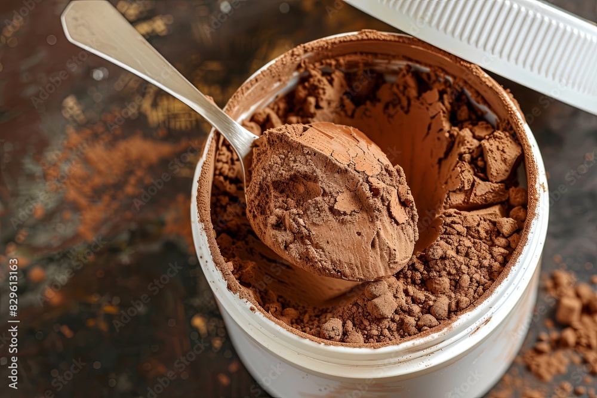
1. please estimate depth for the powder-dusted rim at (485,92)
Use millimetres.
approximately 271 mm
2. Quick one: depth of the container rim at (414,344)? Use millimetres.
approximately 238 mm
3. Can you measure the powder-dusted rim at (485,92) to the container rim at (414,344)? Use millimetres.
approximately 88 mm
4. Using depth, how far is pixel (399,154) from pixel (338,331)? Use millimetres.
approximately 73 mm
5. distance camera pixel (435,33)
Use millimetres.
approximately 269 mm
6. Pixel (506,176) — depth? Use millimetres.
approximately 262 mm
7. For pixel (338,331) and pixel (399,154), which is farther from the camera?
pixel (399,154)
